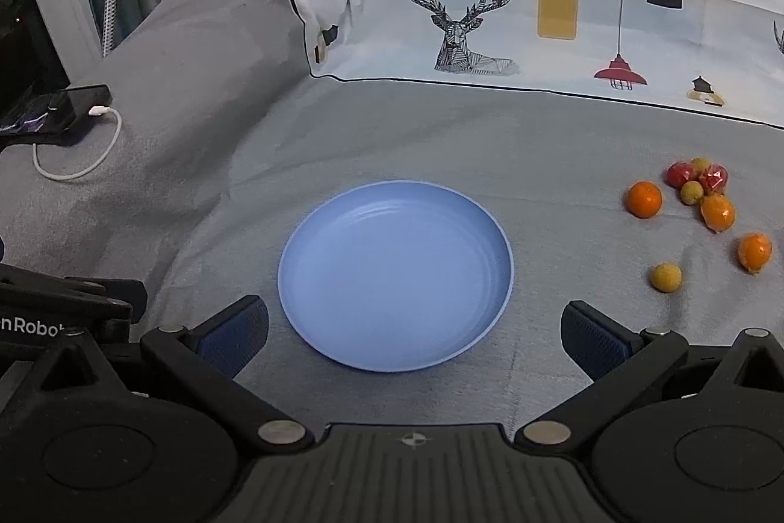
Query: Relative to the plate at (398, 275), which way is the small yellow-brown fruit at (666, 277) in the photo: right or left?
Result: Right
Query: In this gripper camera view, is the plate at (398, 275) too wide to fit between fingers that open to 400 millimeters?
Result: No
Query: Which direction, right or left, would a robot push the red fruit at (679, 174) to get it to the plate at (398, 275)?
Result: Left
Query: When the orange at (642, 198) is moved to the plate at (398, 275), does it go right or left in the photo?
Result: Left
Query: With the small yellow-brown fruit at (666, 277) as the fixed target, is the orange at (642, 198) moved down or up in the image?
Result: Down
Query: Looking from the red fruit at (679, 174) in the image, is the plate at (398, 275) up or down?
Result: Down
